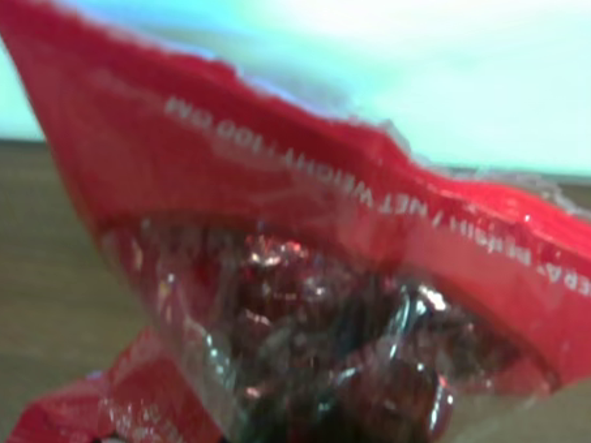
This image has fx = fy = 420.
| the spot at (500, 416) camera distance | 0.216m |
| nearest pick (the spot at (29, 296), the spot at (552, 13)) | the spot at (552, 13) |
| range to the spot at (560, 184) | 0.255m |
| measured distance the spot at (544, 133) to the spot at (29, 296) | 0.339m |
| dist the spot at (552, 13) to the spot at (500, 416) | 0.202m |
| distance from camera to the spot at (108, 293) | 0.276m |
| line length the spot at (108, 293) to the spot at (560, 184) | 0.294m |
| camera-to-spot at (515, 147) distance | 0.256m |
